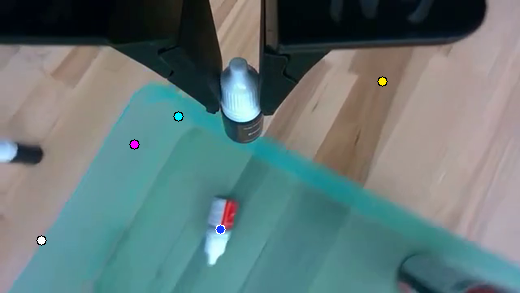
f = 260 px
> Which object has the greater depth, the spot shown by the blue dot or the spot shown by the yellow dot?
spot shown by the yellow dot
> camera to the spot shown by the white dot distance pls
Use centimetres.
22.0
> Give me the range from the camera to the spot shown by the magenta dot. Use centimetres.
22.9
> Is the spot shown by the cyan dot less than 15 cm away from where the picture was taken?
No
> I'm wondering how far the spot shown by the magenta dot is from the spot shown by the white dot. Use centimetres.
11.1
